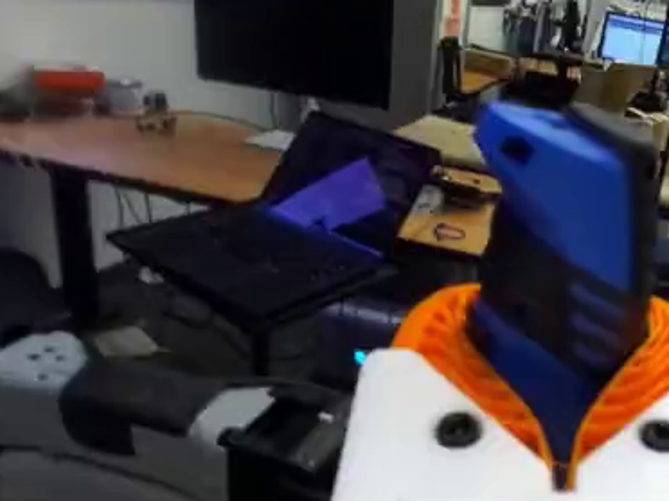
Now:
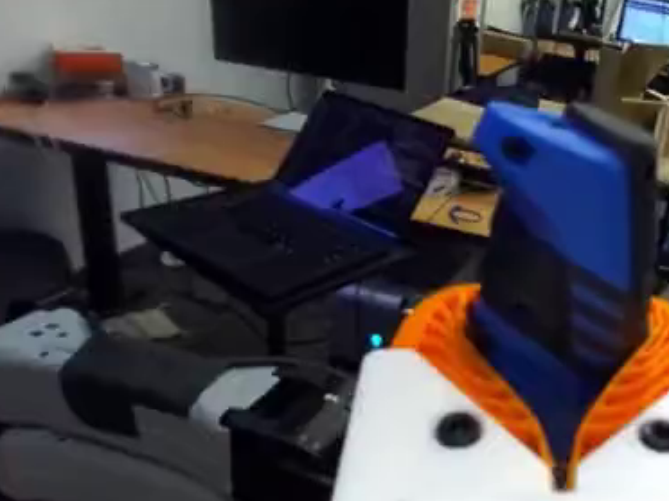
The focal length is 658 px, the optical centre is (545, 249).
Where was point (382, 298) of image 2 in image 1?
[367, 316]
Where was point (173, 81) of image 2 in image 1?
[155, 99]
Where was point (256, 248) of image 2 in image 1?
[242, 267]
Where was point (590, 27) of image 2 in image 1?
[572, 45]
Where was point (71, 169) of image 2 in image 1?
[50, 188]
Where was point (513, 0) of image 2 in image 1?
[495, 19]
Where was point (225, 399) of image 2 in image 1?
[222, 419]
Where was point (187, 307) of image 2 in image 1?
[167, 325]
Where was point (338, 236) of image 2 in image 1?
[324, 254]
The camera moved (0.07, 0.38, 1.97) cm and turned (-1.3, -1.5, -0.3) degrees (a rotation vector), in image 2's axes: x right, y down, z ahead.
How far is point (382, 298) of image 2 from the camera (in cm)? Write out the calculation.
Same point in image 1: (367, 316)
Lens distortion: small
Without the rotation = (367, 316) rotated by (1.3, 1.5, 0.3) degrees = (385, 300)
Disparity in x = 385 - 382 = 3 px, too small to triangulate
Depth ≈ 133.6 cm
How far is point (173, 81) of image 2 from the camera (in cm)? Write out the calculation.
Same point in image 1: (155, 99)
Lens distortion: small
Without the rotation = (155, 99) rotated by (1.3, 1.5, 0.3) degrees = (177, 84)
Disparity in x = 177 - 173 = 4 px, too small to triangulate
Depth ≈ 194.9 cm
